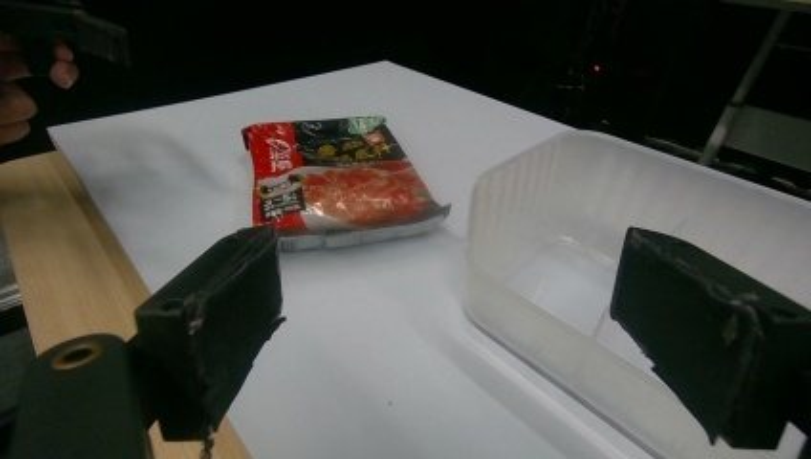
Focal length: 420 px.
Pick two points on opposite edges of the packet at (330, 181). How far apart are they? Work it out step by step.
Physical span ≈ 13.3 cm
Endpoints: (253, 188), (417, 175)
Span in pixels = √((417 − 253)² + (188 − 175)²) = 165 px
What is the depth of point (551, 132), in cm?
52.5
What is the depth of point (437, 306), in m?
0.279
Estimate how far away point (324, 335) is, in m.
0.256
